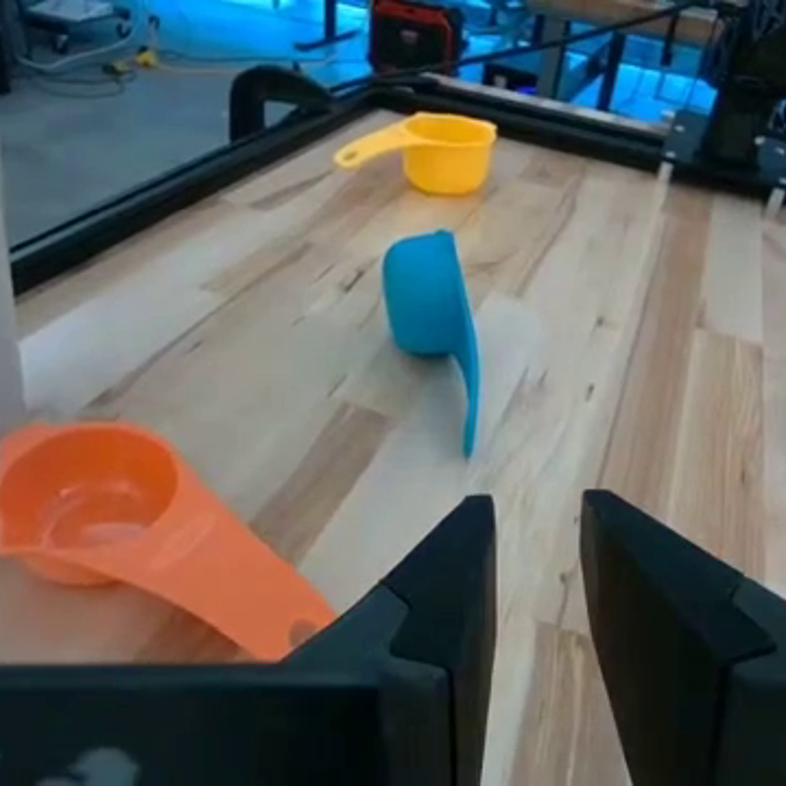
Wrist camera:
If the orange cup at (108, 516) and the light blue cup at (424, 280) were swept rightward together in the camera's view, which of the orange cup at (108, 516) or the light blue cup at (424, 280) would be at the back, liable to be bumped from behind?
The orange cup
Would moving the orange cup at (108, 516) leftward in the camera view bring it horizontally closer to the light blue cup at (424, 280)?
No
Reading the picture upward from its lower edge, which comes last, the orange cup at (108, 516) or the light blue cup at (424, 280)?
The light blue cup
